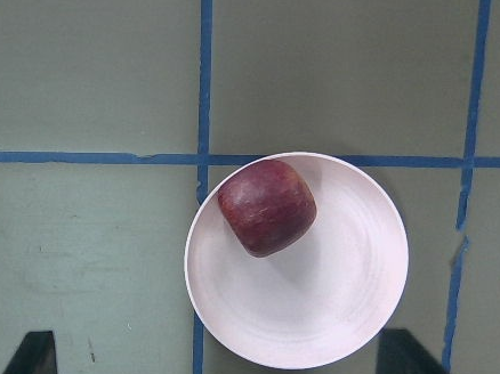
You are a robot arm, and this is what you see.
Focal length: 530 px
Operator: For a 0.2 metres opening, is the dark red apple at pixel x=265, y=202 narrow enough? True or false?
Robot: true
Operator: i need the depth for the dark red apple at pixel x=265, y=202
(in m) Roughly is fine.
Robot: 0.41 metres
